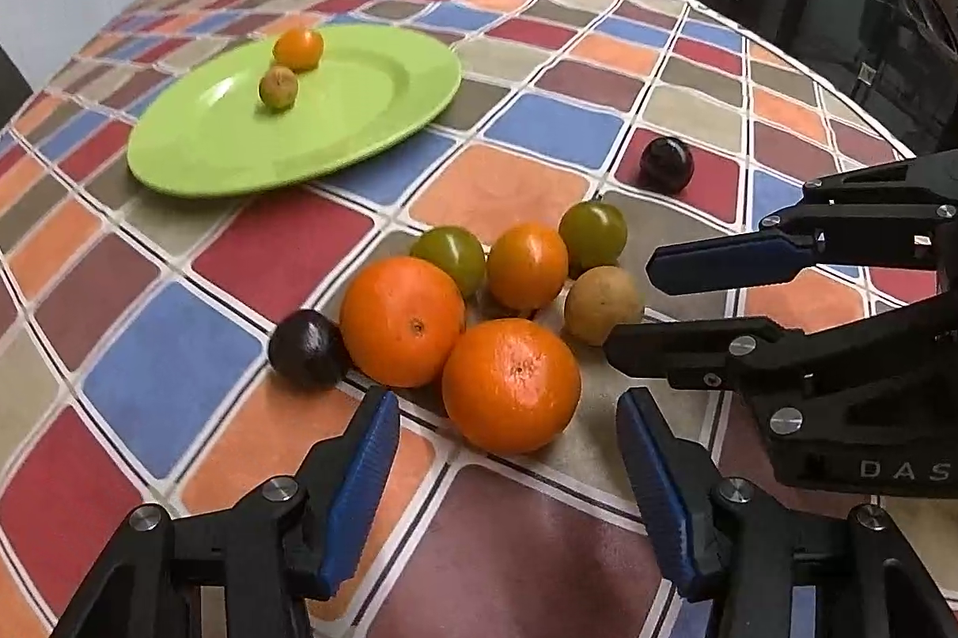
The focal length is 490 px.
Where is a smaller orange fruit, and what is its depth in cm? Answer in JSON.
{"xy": [526, 266], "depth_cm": 16.7}
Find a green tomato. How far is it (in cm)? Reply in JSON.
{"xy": [452, 257], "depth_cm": 16.8}
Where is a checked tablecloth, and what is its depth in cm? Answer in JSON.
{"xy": [528, 589], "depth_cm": 11.5}
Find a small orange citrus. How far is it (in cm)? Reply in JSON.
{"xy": [297, 49], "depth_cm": 29.8}
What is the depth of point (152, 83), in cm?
33.1
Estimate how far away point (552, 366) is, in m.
0.131
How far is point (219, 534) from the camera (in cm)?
6.6
